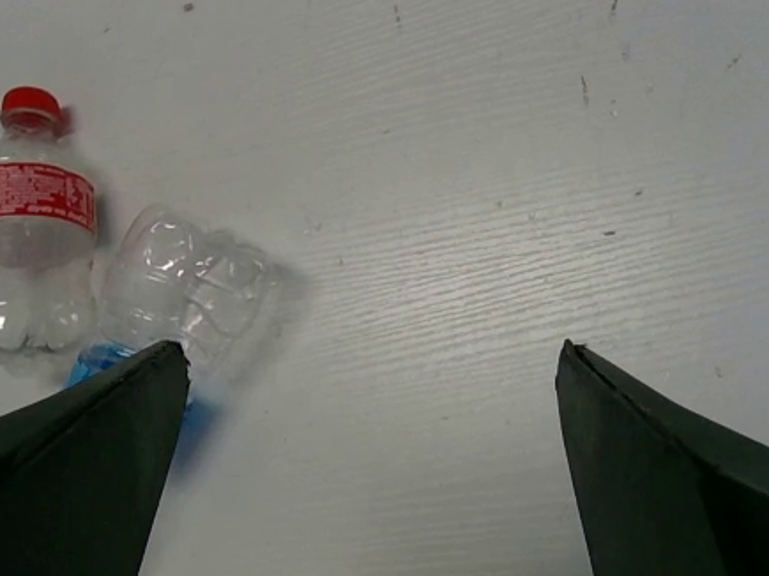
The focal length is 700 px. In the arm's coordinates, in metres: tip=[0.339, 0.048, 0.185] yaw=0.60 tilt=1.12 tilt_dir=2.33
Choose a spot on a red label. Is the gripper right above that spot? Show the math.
Red label: at (4, 188)
Where the gripper would land: (502, 394)
Error right in the image ≈ -0.236 m
Error up in the image ≈ 0.100 m
Image right, in the arm's axes = (cos(yaw), sin(yaw)) = (cos(0.60), sin(0.60)) = (0.825, 0.565)
Image up, in the arm's axes = (-sin(yaw), cos(yaw)) = (-0.565, 0.825)
Move = error right × image right + error up × image up = -0.236 × (0.825, 0.565) + 0.100 × (-0.565, 0.825) = (-0.251, -0.051) m
New position = tip + move = (0.339, 0.048) + (-0.251, -0.051) = (0.088, -0.003) m
Distance to move = √((-0.251)² + (-0.051)²) = 0.256 m
Lined up (within 0.02 m)? 0.256 ≥ 0.02, so no
